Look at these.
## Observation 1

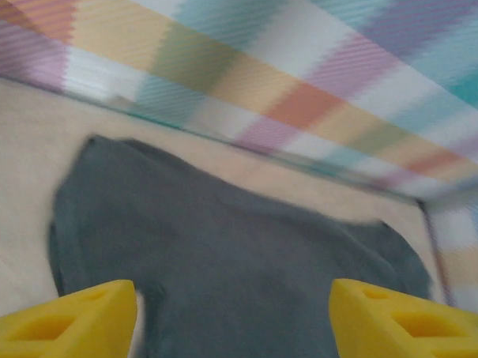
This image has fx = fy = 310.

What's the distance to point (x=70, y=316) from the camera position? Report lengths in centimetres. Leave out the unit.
6.9
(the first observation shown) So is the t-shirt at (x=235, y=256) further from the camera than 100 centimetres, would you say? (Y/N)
N
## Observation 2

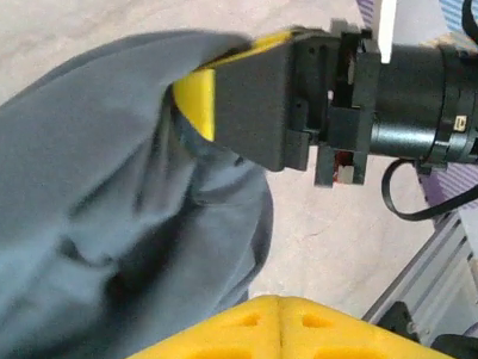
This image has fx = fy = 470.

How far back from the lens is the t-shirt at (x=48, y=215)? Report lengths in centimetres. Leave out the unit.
18.5
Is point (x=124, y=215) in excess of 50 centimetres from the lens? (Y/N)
N
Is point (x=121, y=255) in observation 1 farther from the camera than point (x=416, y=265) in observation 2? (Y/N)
N
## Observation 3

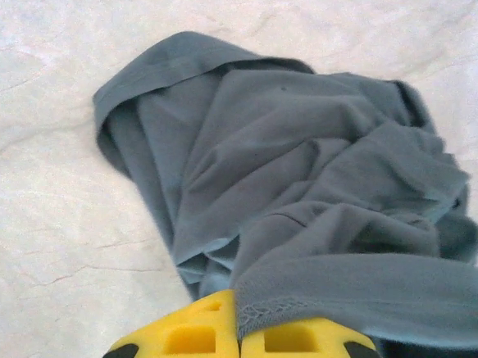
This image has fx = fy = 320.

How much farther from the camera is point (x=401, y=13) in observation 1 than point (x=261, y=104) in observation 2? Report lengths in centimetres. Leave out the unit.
11.5
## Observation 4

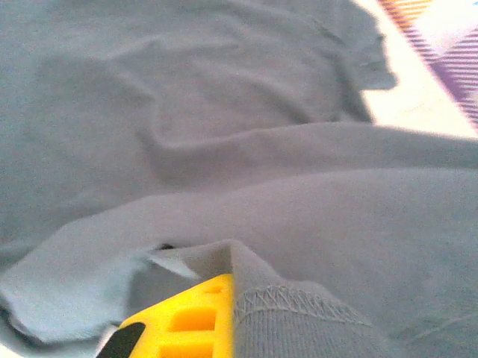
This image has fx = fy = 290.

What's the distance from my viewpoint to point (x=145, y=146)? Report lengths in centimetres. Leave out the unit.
29.2
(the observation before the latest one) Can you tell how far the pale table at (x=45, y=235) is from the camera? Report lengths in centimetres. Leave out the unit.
25.2
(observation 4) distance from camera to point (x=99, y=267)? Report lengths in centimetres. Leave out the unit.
17.0
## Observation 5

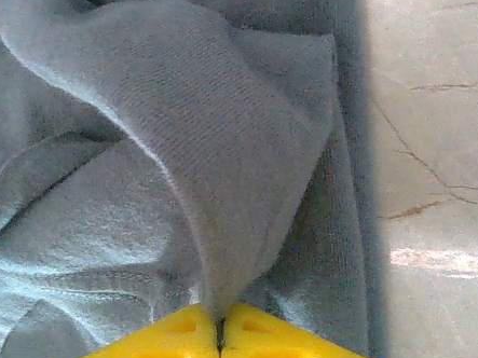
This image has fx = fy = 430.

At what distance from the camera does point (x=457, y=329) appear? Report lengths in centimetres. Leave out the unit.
11.2
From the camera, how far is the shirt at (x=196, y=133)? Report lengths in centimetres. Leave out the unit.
8.6
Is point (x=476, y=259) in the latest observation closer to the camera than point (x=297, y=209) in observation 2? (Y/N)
Y
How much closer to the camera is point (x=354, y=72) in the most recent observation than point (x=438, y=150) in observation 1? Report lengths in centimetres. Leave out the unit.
48.3
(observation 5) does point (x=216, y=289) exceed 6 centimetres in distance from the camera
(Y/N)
Y
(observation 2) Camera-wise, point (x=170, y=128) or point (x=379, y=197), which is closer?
point (x=170, y=128)
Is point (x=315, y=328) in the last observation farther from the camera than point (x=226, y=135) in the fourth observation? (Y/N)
N
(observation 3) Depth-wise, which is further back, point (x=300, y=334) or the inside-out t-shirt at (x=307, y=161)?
inside-out t-shirt at (x=307, y=161)
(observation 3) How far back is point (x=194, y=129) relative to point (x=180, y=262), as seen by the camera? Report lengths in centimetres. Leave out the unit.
4.6
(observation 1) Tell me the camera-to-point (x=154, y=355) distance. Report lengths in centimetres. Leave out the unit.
33.9
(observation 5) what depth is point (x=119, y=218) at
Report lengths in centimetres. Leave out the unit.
11.8
